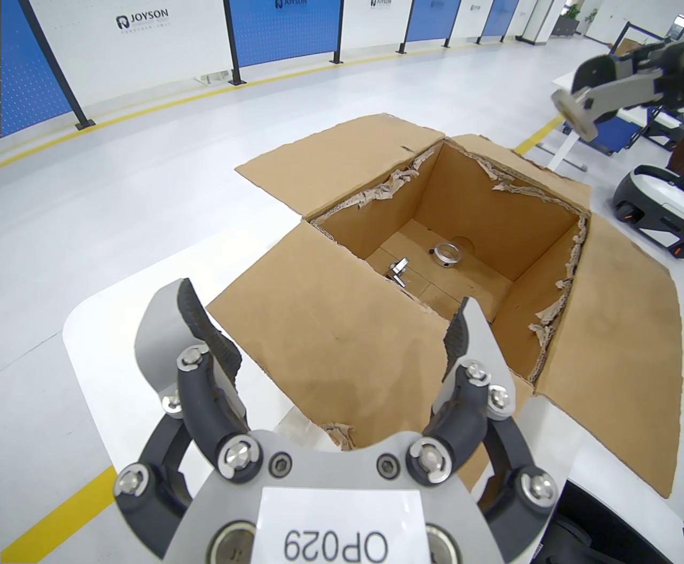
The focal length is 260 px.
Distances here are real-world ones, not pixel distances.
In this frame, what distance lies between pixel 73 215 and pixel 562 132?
4.24m

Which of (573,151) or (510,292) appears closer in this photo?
(510,292)

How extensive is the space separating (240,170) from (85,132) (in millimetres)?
2615

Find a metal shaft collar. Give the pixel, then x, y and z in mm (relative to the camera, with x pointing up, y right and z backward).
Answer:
[448, 252], at (65, 211, -461)

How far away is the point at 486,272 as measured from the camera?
44.9cm

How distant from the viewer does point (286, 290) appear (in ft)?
0.70

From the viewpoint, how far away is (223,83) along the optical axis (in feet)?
8.16

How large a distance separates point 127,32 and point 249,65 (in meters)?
1.30

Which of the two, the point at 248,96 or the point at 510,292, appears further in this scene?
the point at 248,96

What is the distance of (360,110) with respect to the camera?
2333 millimetres

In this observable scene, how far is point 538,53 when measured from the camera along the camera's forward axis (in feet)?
14.83

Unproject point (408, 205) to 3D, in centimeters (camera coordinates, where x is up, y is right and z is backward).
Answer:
(14.2, 13.2, -44.0)

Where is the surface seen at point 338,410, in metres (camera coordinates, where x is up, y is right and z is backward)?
(-0.082, 0.004, -0.171)

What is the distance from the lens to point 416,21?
3.30 metres

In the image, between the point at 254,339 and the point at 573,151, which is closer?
the point at 254,339

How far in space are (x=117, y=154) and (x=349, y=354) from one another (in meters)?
2.33

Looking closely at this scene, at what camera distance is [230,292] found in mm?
216

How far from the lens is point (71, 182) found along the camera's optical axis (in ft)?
4.84
